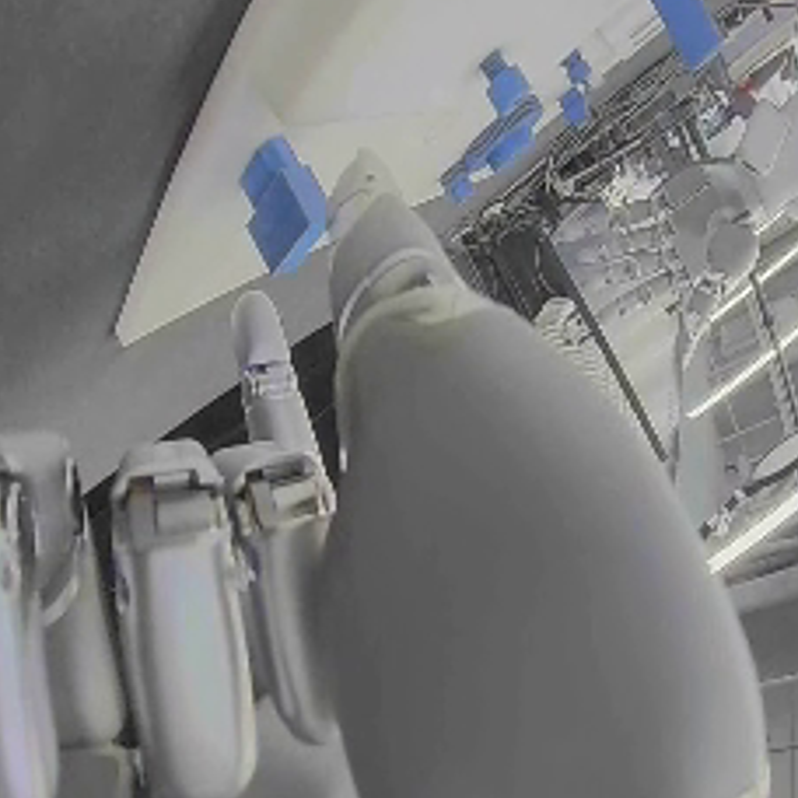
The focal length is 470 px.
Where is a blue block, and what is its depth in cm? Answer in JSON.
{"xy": [288, 208], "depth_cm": 12.5}
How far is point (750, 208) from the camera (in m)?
0.343
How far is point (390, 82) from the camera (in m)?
0.113
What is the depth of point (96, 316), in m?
0.151
